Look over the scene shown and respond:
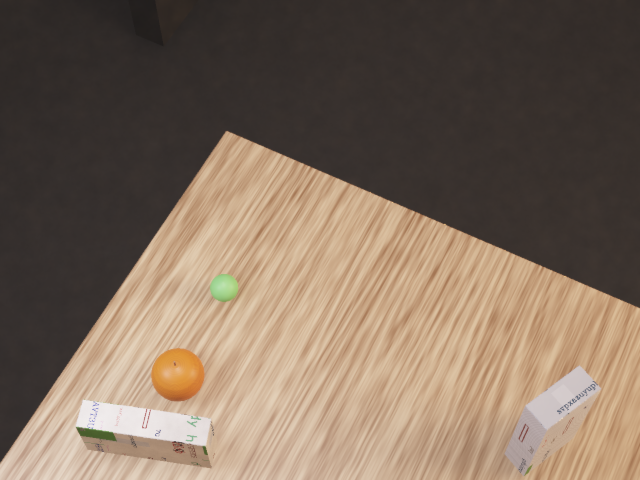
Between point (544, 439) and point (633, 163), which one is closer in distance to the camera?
point (544, 439)

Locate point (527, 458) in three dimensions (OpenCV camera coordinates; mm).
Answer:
(263, 277, 1410)

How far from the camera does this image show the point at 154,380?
58.02 inches

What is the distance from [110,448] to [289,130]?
4.842 ft

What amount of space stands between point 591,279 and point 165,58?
1.230 m

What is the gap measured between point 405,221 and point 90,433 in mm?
553

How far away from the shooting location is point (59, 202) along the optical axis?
8.873ft

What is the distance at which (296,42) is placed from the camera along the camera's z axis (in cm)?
295.3

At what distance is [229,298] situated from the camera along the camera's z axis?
156.3 centimetres

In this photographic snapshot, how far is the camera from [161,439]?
4.568 feet

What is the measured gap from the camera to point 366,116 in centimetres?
283.2

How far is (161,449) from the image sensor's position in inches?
56.13

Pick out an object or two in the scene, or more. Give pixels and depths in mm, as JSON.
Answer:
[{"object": "box", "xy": [147, 433], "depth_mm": 1396}]

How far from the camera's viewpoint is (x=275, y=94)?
2867 mm

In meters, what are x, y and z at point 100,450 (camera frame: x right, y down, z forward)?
(-0.290, 0.278, 1.469)

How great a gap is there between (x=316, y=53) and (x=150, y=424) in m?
1.707

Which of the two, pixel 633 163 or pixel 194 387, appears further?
pixel 633 163

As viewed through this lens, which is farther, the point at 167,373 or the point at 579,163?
the point at 579,163
